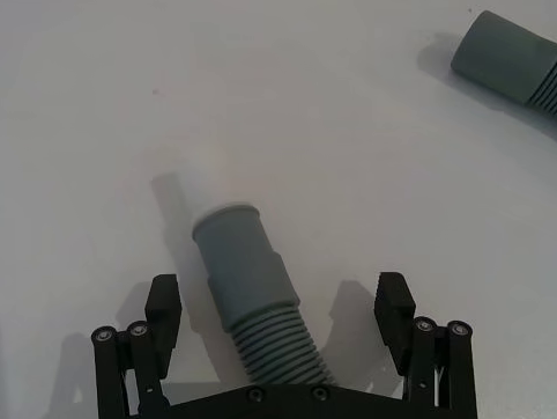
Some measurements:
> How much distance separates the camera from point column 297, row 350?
149 mm.
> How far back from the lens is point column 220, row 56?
207 mm.
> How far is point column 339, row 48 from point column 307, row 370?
154 mm.
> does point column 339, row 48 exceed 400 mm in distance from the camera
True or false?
False.
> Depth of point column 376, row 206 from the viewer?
187 mm.
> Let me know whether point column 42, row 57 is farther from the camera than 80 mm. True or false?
True.
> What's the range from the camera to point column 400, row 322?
150 mm.
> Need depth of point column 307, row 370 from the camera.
147 mm.
